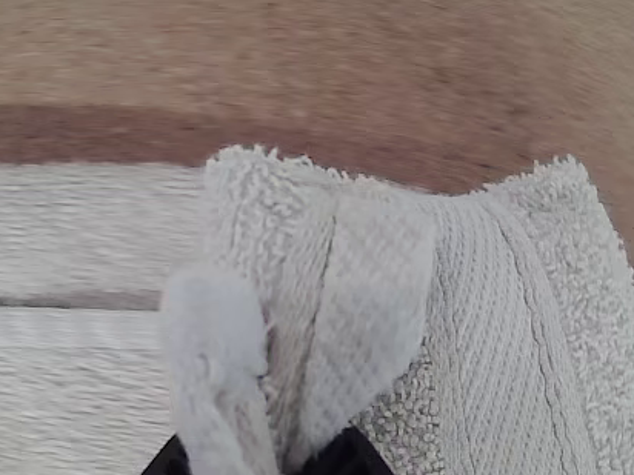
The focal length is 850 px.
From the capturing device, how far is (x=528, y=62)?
19.5 centimetres

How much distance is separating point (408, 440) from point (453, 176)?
0.065 metres

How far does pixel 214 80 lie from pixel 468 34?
0.061 metres

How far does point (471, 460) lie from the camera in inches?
6.14

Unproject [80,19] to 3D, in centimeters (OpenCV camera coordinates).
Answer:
(-5.3, -5.1, 18.3)

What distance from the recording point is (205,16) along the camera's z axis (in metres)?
0.186

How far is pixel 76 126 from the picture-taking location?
0.181 metres

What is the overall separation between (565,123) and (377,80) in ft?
0.155

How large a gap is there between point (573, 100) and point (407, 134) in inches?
1.74

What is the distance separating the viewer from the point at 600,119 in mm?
197

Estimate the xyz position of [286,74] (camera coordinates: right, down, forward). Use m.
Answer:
(-0.006, -0.037, 0.188)

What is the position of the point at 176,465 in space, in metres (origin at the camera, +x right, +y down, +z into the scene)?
(-0.020, 0.033, 0.120)

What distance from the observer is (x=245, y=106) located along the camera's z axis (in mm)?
186

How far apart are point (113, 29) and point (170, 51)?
1.4 cm

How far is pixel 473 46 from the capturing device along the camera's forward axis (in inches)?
7.62

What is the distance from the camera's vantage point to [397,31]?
19.1 cm

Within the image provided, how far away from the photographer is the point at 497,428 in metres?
0.157

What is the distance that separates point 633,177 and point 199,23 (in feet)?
0.363
